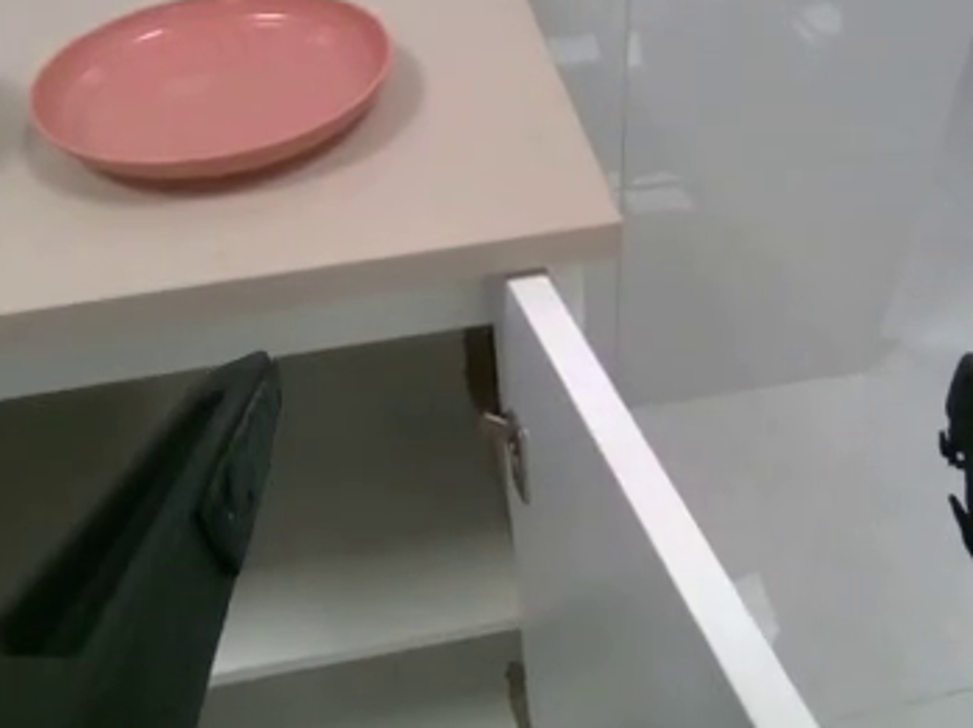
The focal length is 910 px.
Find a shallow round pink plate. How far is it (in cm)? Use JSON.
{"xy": [218, 82], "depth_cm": 45.2}
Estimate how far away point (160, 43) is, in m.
0.471
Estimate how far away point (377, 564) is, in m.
0.673
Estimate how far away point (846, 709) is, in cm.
100.7
